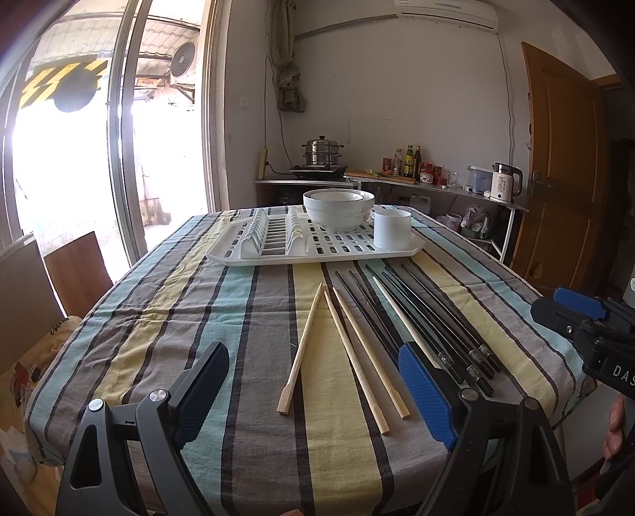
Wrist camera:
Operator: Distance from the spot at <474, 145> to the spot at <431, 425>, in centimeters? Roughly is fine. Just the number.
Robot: 197
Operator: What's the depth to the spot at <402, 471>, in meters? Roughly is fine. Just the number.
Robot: 0.11
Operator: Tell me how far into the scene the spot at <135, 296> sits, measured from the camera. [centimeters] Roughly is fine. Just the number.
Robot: 30
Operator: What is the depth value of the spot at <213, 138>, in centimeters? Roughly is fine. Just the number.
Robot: 127
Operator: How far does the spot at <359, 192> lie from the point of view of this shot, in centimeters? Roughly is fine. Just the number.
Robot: 54
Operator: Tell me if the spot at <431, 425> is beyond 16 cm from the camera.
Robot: No.
